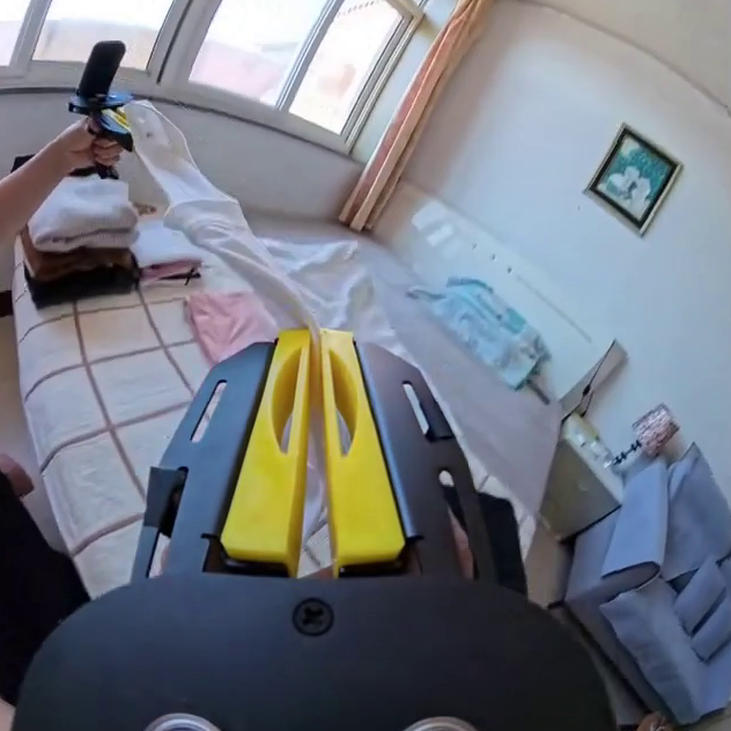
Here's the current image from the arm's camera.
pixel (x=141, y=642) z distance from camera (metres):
0.03
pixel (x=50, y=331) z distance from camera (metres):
0.53
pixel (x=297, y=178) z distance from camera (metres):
1.77
